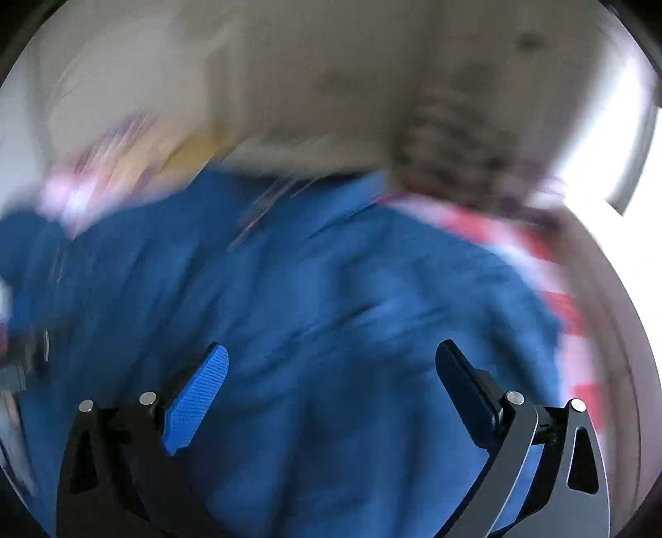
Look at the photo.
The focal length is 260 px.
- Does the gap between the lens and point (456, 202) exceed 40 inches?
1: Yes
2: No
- 2
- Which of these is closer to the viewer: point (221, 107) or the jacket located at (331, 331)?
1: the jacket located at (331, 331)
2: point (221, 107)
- 1
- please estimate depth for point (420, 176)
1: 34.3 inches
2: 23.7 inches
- 2
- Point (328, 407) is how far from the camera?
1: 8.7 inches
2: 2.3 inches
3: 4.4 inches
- 3
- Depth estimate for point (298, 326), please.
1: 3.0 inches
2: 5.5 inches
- 2
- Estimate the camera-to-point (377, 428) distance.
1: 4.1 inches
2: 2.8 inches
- 1
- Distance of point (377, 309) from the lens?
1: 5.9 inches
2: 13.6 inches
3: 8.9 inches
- 1
